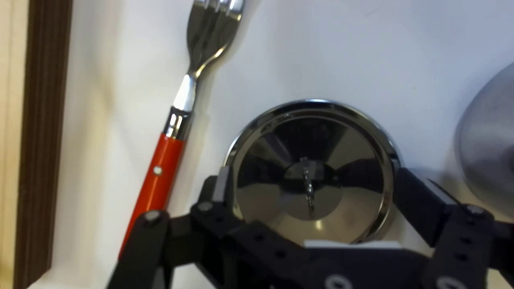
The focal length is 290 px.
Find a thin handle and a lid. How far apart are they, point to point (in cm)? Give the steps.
Thin handle: pixel (152, 199), depth ≈ 16.2 cm
Lid: pixel (313, 161), depth ≈ 16.3 cm
Gap in the image plane ≈ 9.1 cm
Depth gap = 16.3 − 16.2 = 0.1 cm
Total distance = √(gap in the image plane² + depth gap²) = √(9.1² + 0.1²) = 9.1 cm
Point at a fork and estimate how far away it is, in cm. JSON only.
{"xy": [215, 16], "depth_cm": 14.9}
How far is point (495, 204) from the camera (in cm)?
15.8
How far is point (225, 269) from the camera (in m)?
0.10
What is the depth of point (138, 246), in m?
0.09
